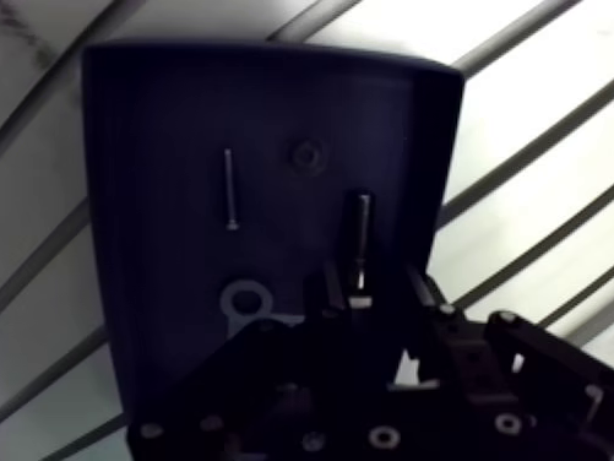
how far is it the pale washer seen at (245, 300) to the long thin screw seen at (231, 196)
[inches] A rough figure will do. 2 inches
how far is it the dark tray seen at (161, 121) to the small dark nut seen at (308, 155)
[inches] A rough figure will do. 2 inches
how far is it point (458, 171) to point (260, 261)
[inches] A rough figure will do. 4 inches
how far is it point (588, 374) to point (575, 190)
[inches] A rough figure will do. 5 inches
how far is it point (221, 292) to point (283, 189)
[inches] A rough figure will do. 2 inches
